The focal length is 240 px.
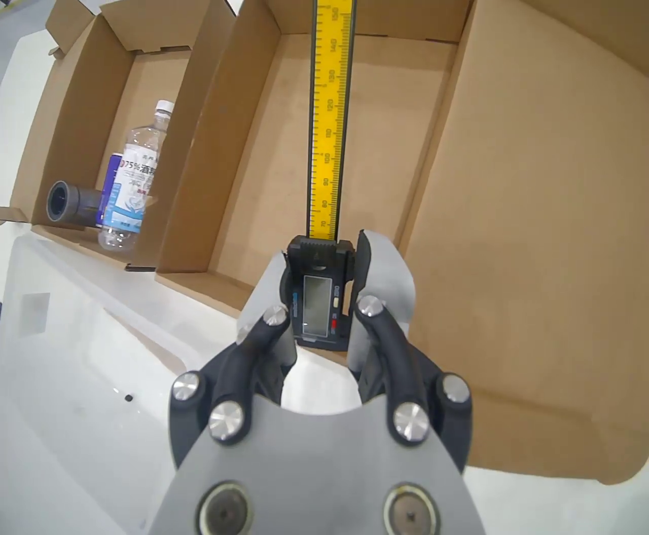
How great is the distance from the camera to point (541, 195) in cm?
16.6

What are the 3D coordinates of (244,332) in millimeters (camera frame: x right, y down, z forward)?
(-27, 26, 84)

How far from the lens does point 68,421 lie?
34.2 cm

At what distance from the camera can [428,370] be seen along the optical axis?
0.074m

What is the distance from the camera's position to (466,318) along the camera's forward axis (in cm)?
16.5

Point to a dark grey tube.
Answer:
(68,201)

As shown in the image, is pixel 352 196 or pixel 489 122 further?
pixel 352 196

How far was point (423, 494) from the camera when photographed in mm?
45

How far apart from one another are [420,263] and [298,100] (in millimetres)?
228

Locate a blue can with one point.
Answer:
(108, 191)

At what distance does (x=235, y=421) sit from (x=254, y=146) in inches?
11.27

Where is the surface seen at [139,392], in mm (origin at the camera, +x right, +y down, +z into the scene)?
(-245, 179, 306)

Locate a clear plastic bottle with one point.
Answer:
[132,188]

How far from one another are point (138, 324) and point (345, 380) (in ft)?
0.917

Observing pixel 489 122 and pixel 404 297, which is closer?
pixel 404 297

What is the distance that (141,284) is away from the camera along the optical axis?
31.4 cm

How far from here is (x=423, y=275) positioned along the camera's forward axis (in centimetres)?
16.5

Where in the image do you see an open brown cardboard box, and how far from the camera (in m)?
[395,100], 0.240 m

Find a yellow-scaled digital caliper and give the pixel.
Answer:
(328, 126)

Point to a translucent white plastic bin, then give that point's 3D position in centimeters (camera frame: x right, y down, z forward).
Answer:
(76, 314), at (-38.0, 8.8, 34.7)

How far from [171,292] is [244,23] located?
1.014 ft

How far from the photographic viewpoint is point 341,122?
0.104 meters

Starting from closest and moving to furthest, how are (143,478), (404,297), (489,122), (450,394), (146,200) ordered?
1. (450,394)
2. (404,297)
3. (489,122)
4. (146,200)
5. (143,478)
